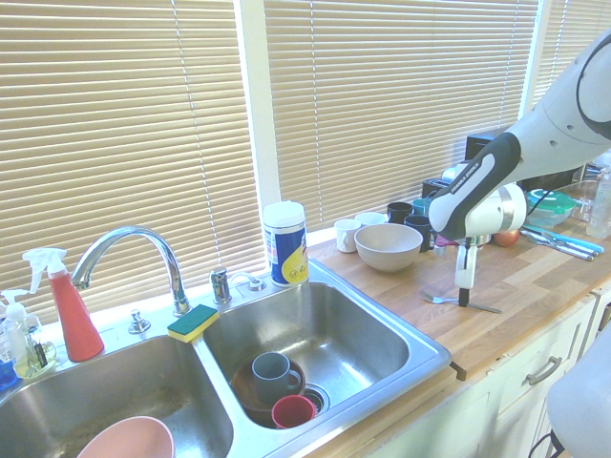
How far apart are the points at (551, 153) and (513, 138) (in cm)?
5.3
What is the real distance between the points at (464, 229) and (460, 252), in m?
0.123
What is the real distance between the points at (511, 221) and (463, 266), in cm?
13.2
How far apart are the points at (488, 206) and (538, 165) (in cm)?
15.9
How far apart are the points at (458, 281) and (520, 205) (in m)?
0.196
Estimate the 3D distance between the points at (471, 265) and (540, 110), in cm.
35.2
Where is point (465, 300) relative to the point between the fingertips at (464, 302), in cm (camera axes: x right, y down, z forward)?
-0.6, -1.0, -1.9
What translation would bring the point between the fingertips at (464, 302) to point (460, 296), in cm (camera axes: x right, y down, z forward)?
-1.7, -2.0, -1.9
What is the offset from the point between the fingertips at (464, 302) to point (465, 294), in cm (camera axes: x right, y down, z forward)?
-0.9, -2.5, -2.8
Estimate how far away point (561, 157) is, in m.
0.498
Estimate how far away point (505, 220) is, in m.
0.677
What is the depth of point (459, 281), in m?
0.778
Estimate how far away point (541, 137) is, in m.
0.499
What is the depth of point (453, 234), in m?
0.676
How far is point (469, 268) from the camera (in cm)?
76.3
